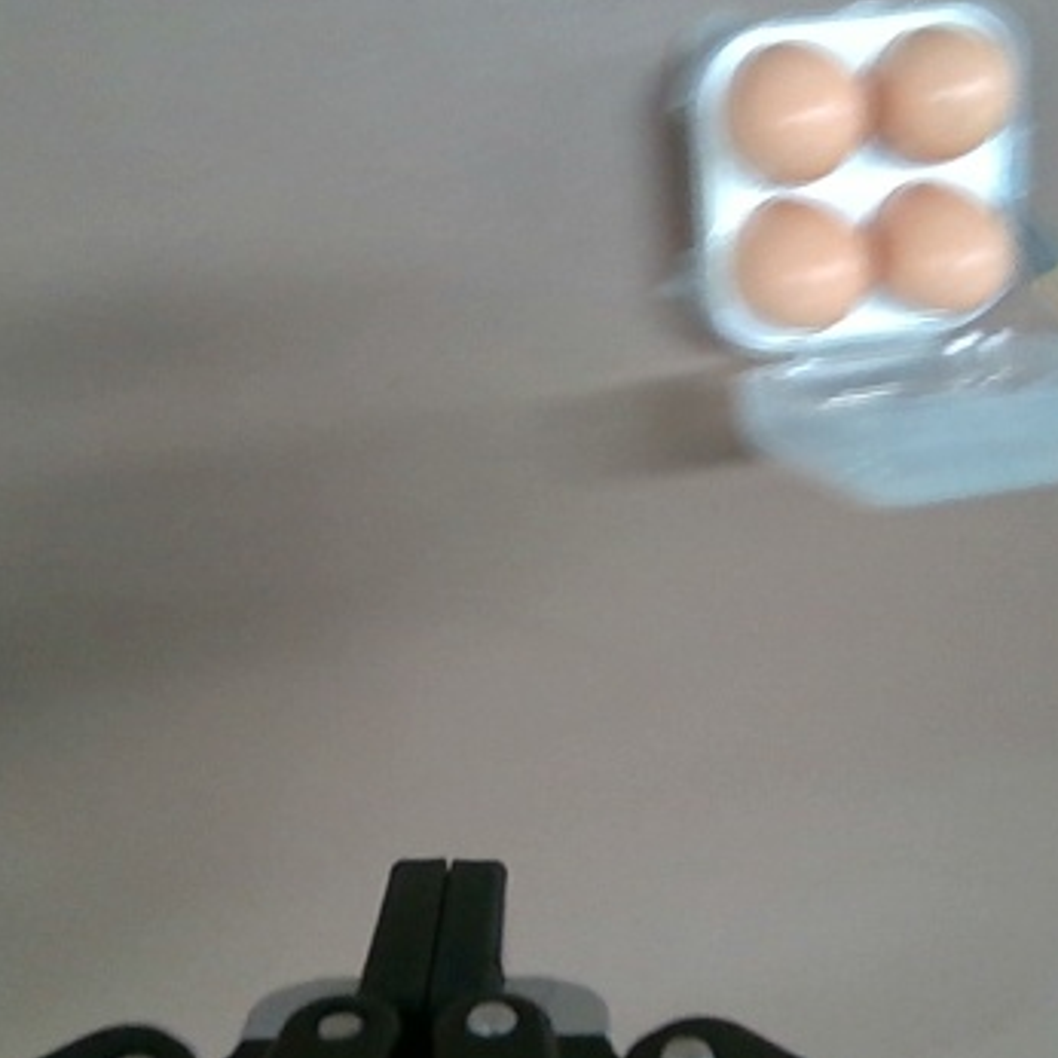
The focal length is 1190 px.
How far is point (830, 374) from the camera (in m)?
0.395
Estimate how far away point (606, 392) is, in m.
0.410
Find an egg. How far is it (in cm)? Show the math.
Location: (796, 102)
Opposite edges: (743, 162), (840, 64)
Apparent span = √((840 − 743)² + (162 − 64)²) = 138 px
Actual span ≈ 3.9 cm
Distance from the camera = focal length × actual span ÷ apparent span = 1190 × 3.9 ÷ 138 = 33.6 cm
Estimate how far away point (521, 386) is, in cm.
40.4
